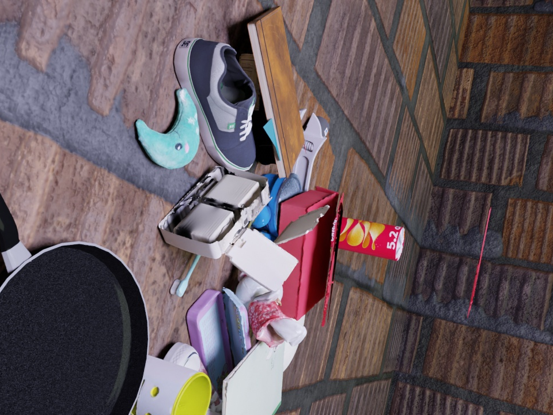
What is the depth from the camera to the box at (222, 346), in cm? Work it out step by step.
Edge pixels: (224, 287), (218, 393)
True size across the line of sight ≈ 17.0 cm
Size in the image = √((224 - 218)² + (393 - 287)²) = 106 px
Focal length ≈ 530 px
Depth = focal length · true size / size in the image = 530 · 17.0 / 106 = 85.0 cm
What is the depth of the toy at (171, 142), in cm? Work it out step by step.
Edge pixels: (142, 147), (196, 107)
True size across the line of sight ≈ 8.4 cm
Size in the image = √((196 - 142)² + (147 - 107)²) = 67 px
Depth = focal length · true size / size in the image = 530 · 8.4 / 67 = 66.4 cm
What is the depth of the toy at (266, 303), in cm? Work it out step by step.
Edge pixels: (242, 269), (285, 341)
True size across the line of sight ≈ 13.5 cm
Size in the image = √((285 - 242)² + (341 - 269)²) = 84 px
Depth = focal length · true size / size in the image = 530 · 13.5 / 84 = 85.2 cm
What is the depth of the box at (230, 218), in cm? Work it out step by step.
Edge pixels: (158, 224), (297, 261)
True size across the line of sight ≈ 19.1 cm
Size in the image = √((297 - 158)² + (261 - 224)²) = 144 px
Depth = focal length · true size / size in the image = 530 · 19.1 / 144 = 70.3 cm
